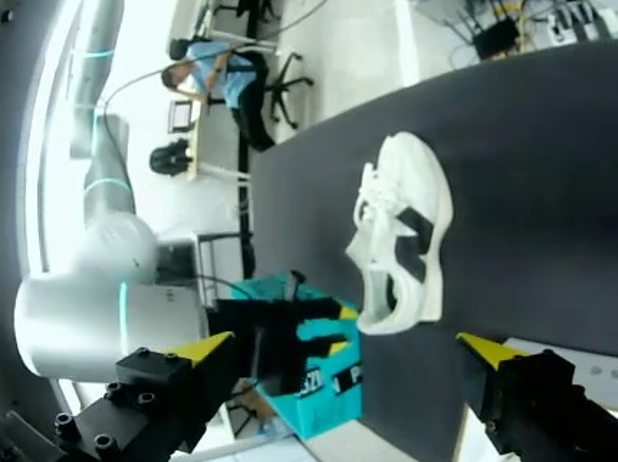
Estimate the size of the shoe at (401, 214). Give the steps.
Physical size ≈ 28.2 cm
Opposite edges: (388, 333), (410, 134)
Size in the image = √((410 - 388)² + (333 - 134)²) = 200 px
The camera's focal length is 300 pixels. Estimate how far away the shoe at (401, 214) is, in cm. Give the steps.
Depth = focal length × physical size / size in the image = 300 × 28.2 / 200 = 42.3 cm
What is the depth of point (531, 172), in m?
0.312
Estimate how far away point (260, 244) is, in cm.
102.2
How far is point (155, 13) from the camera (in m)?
2.458
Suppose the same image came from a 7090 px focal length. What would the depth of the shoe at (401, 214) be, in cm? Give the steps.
Depth = focal length × physical size / size in the image = 7090 × 28.2 / 200 = 999.7 cm
